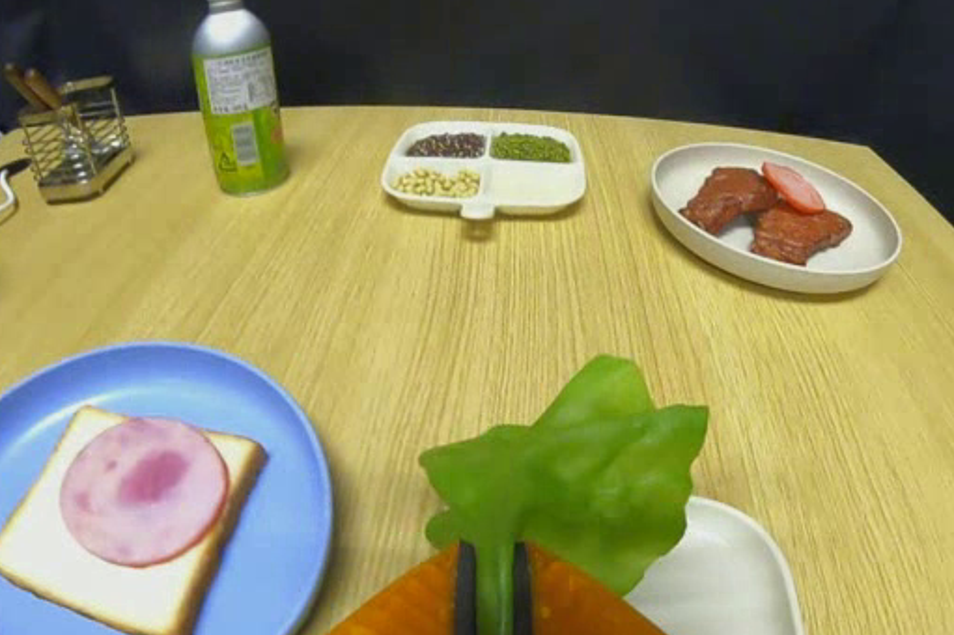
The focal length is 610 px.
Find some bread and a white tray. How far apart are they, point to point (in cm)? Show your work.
Bread: pixel (144, 602), depth ≈ 17.4 cm
White tray: pixel (525, 187), depth ≈ 47.0 cm
Offset in the image plane ≈ 27.7 cm
Depth offset = 47.0 - 17.4 = 29.6 cm
Straight-line distance = √(offset in the image plane² + depth offset²) = √(27.7² + 29.6²) = 40.5 cm
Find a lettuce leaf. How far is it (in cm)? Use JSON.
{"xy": [575, 480], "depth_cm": 15.6}
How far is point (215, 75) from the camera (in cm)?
40.4
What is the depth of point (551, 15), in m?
0.63
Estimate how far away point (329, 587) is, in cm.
21.2
